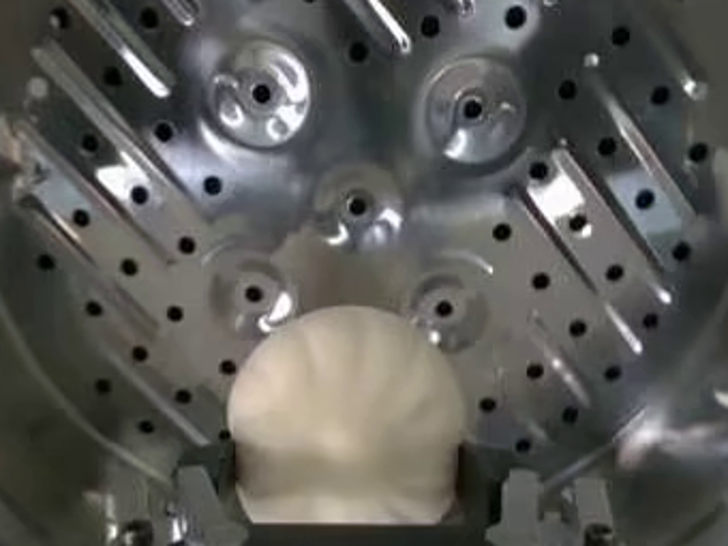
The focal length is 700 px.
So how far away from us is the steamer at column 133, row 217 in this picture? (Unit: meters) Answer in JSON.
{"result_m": 0.241}
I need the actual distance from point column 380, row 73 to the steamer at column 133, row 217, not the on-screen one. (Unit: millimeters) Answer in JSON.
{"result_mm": 97}
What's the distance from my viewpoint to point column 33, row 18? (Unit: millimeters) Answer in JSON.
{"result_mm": 218}
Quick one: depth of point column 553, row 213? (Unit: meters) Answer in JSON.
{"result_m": 0.246}
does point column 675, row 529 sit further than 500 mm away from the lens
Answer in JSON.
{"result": false}
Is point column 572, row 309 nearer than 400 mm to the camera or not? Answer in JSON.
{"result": true}
